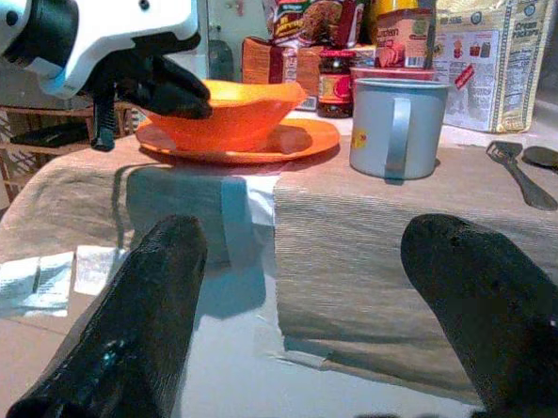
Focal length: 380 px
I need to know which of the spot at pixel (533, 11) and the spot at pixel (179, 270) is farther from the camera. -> the spot at pixel (533, 11)
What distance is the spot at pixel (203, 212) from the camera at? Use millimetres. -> 321 mm
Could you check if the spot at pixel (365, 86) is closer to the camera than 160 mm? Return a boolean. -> false
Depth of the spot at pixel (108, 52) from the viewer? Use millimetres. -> 206 mm
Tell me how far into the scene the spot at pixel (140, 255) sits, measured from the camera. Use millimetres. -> 77 mm
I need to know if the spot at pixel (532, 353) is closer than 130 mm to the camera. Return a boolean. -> true
